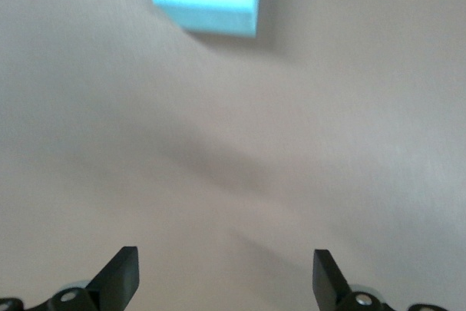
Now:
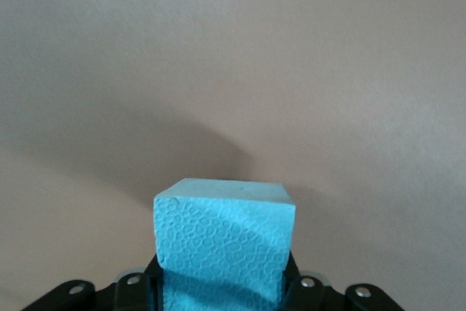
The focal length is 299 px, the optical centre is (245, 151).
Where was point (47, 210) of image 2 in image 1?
[86, 220]
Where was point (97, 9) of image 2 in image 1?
[149, 42]
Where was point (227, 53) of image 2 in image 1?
[261, 83]
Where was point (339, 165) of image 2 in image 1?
[357, 184]
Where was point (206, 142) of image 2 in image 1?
[239, 160]
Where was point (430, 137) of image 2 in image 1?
[437, 161]
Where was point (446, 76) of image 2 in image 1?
[450, 108]
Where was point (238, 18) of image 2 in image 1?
[272, 54]
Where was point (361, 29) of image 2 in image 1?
[377, 67]
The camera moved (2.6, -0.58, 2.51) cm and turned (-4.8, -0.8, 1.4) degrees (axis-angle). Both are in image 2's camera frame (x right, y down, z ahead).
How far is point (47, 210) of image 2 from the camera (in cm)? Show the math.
Match in image 1: (86, 220)
Lens distortion: small
With the camera's turn undone = (86, 220) rotated by (4.8, 0.8, -1.4) degrees = (95, 197)
Shift in x = 95 - 47 = 48 px
Pixels from centre = 95 - 245 = -150 px
Depth = (focal length × move right - pixels from centre × move ahead) / shift = (299 × 2.6 - (-150) × 2.51) / 48 = (777.4 - (-376.5)) / 48 = 1153.9 / 48 = 24.0 cm
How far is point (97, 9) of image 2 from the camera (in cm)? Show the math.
Match in image 1: (149, 42)
Lens distortion: small
With the camera's turn undone = (149, 42) rotated by (4.8, 0.8, -1.4) degrees = (147, 16)
Shift in x = 147 - 97 = 50 px
Pixels from centre = 147 - 245 = -98 px
Depth = (focal length × move right - pixels from centre × move ahead) / shift = (299 × 2.6 - (-98) × 2.51) / 50 = (777.4 - (-245.98)) / 50 = 1023.38 / 50 = 20.5 cm
